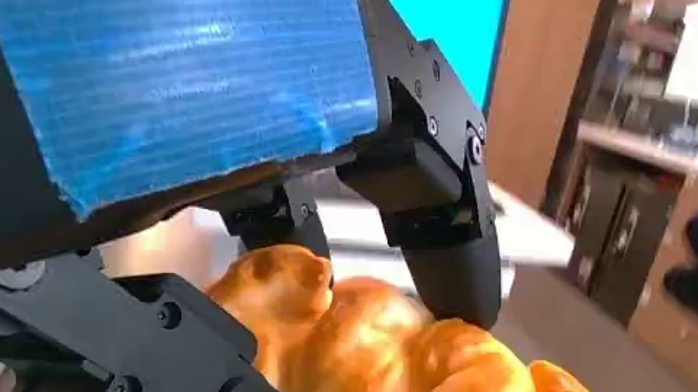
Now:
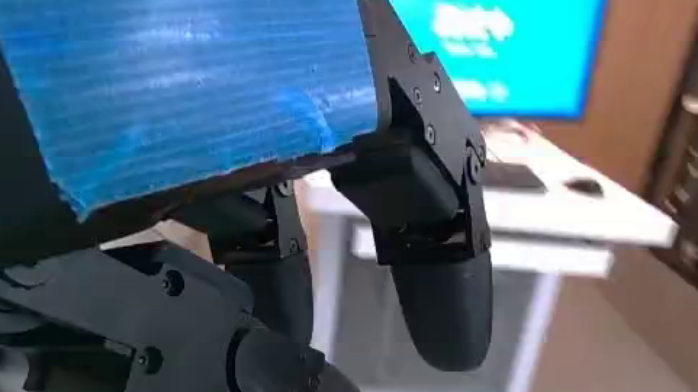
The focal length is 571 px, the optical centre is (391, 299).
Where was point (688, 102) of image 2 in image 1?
[583, 128]
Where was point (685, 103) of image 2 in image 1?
[580, 129]
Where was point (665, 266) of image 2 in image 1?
[561, 282]
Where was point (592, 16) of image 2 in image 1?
[493, 37]
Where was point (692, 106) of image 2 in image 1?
[586, 133]
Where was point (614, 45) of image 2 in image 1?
[513, 72]
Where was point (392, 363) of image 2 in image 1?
out of view
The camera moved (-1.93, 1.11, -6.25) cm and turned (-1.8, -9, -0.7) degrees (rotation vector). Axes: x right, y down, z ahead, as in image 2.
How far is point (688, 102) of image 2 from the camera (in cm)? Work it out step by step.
Same point in image 1: (583, 128)
Lens distortion: small
Without the rotation = (583, 128) rotated by (1.8, 9, 0.7) degrees = (694, 99)
Disparity in x = 694 - 688 = 6 px, too small to triangulate
Depth by eye ~ 313.4 cm
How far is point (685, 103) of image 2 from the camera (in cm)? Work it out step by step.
Same point in image 1: (580, 129)
Lens distortion: small
Without the rotation = (580, 129) rotated by (1.8, 9, 0.7) degrees = (691, 100)
Disparity in x = 691 - 685 = 6 px, too small to triangulate
Depth by eye ~ 315.3 cm
